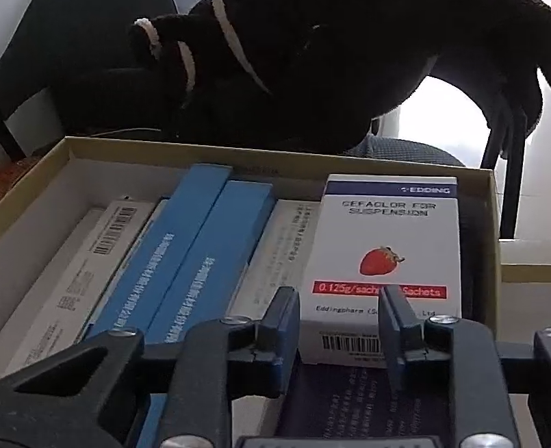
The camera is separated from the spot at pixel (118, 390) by 78 mm.
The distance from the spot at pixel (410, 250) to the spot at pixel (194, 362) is 123 mm.
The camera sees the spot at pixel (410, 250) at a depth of 188 mm.
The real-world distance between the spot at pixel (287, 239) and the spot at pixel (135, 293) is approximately 70 mm.
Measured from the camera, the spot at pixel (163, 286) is 199 mm away.
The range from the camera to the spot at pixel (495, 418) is 63 mm.
